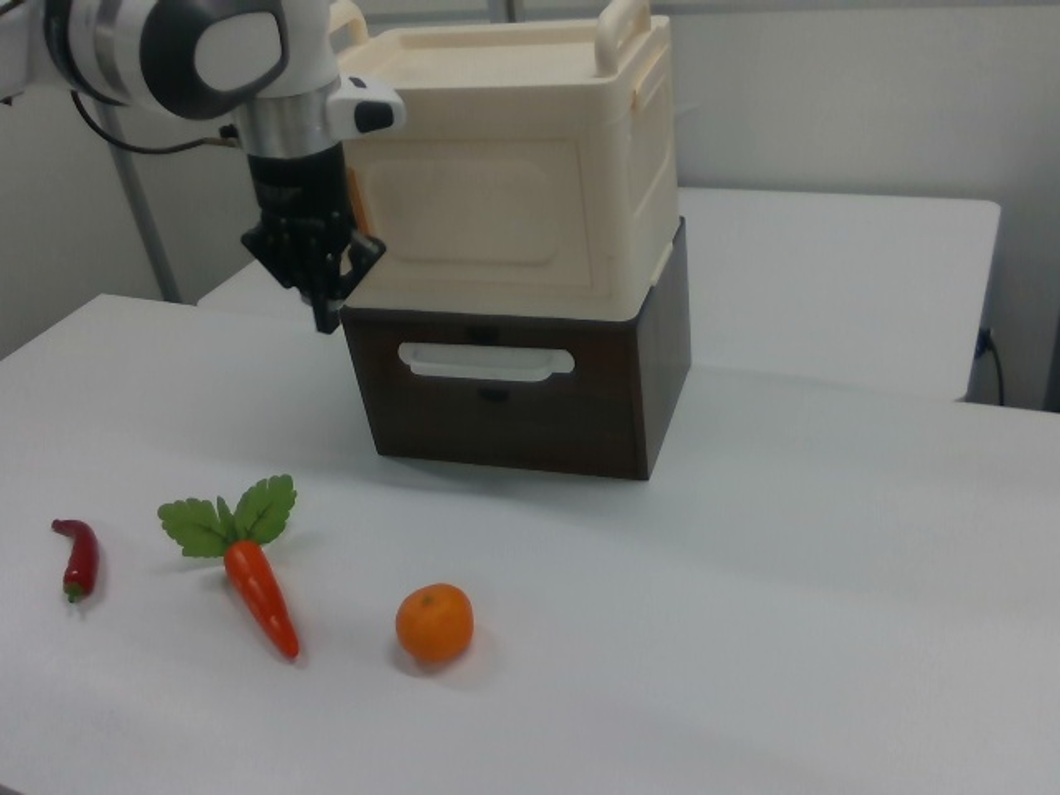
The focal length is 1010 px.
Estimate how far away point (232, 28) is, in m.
0.651
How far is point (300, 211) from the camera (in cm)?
79.7
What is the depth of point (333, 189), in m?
0.803
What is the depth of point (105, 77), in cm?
66.3
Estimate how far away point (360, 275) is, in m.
0.845
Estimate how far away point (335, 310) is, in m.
0.887
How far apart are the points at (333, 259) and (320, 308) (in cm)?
5.7
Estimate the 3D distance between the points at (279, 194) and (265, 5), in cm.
15.8
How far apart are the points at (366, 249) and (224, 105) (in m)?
0.190
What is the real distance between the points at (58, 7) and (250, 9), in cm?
12.8
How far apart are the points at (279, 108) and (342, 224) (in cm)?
11.4
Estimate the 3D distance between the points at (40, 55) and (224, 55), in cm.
13.6
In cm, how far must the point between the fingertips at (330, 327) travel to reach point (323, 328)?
1.2
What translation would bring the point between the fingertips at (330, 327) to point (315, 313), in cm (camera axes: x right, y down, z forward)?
-0.9, -1.0, -2.0
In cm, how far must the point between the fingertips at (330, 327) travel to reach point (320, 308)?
2.9
